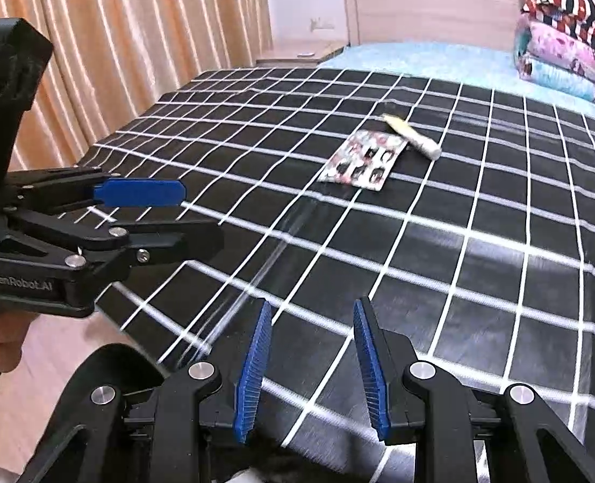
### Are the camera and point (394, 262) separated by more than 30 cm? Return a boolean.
false

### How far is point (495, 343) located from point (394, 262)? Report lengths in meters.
Just about 0.081 m.

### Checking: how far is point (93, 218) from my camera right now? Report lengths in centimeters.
Approximately 30.3 cm.

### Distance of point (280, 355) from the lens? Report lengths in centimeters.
It's about 17.3 cm away.

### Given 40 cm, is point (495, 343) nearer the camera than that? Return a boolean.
true

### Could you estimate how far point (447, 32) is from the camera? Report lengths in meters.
Roughly 1.330 m.

